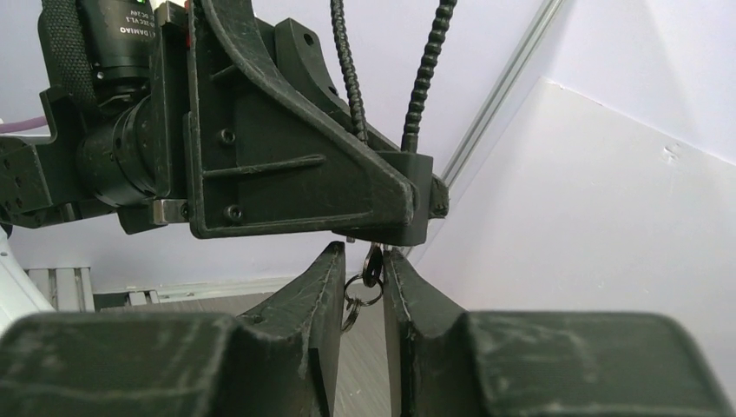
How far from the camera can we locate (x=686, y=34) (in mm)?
668

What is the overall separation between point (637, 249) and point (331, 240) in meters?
0.620

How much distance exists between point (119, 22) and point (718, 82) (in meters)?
0.858

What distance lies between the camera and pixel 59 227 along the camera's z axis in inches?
21.07

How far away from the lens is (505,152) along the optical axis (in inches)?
35.30

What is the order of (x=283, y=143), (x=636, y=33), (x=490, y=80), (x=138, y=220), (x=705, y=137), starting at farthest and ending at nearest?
(x=490, y=80)
(x=636, y=33)
(x=705, y=137)
(x=138, y=220)
(x=283, y=143)

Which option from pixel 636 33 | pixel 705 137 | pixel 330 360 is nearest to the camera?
pixel 330 360

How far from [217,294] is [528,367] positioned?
2.347ft

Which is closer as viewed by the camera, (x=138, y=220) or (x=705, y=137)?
(x=138, y=220)

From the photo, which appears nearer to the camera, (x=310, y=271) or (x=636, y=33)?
(x=310, y=271)

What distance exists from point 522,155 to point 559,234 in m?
0.200

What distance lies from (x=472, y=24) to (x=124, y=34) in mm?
692

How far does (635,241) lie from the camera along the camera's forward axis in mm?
700

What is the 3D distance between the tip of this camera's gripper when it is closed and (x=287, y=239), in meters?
0.674

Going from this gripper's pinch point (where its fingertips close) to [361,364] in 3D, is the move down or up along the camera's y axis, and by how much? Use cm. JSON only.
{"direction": "down", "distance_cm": 26.3}

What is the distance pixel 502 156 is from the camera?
2.955 ft

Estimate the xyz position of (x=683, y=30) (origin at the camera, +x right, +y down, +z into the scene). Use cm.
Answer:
(56.7, -32.3, 67.3)

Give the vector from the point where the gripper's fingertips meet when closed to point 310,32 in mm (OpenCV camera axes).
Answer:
(-27, -106, 40)

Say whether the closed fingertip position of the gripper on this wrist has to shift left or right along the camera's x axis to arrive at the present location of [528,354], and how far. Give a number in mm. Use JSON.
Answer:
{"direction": "right", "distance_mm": 17}

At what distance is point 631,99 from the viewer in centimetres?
72.1

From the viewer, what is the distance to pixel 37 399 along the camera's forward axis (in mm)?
30

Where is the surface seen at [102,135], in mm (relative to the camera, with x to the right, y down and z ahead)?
(-145, -40, 202)

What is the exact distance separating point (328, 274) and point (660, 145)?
2.650ft

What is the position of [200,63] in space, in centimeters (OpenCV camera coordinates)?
(-6.5, -5.5, 14.1)

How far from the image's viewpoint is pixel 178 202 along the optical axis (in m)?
0.144

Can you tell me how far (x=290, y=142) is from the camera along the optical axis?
0.447 feet

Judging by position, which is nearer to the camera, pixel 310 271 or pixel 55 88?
pixel 310 271
